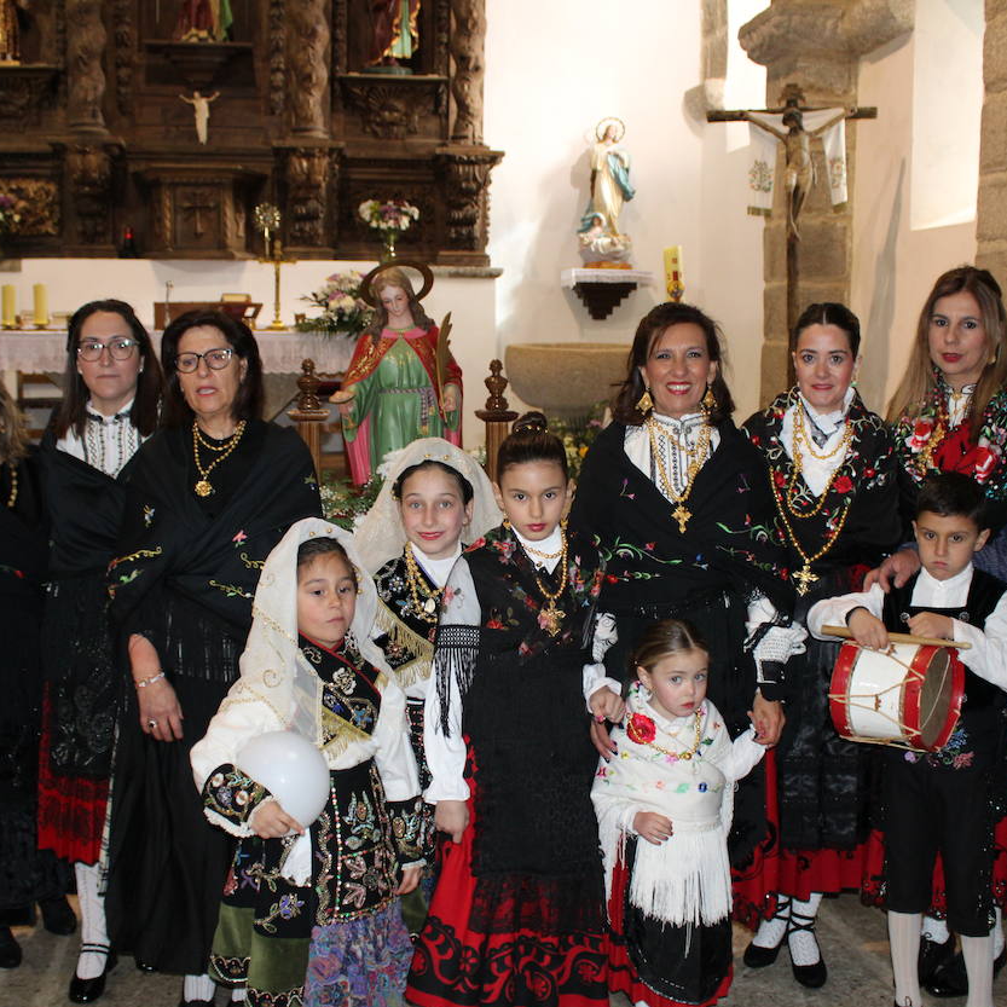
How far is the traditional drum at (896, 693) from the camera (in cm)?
289.1
